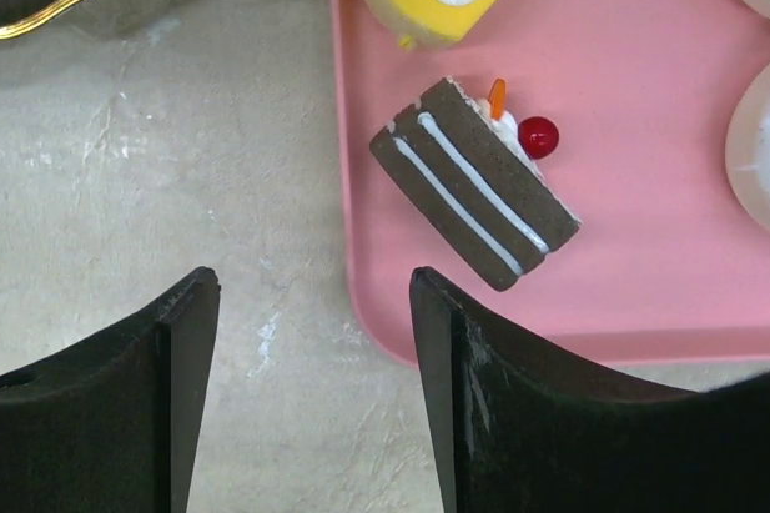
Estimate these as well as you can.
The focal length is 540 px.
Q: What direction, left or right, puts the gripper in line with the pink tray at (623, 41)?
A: Right
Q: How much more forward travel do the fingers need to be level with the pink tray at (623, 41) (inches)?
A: Around 3.2 in
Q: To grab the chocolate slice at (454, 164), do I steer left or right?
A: Right
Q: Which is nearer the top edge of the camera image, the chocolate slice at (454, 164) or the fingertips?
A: The chocolate slice at (454, 164)
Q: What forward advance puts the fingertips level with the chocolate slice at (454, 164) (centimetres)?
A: Around 3.7 cm
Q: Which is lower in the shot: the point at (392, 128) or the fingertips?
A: The fingertips
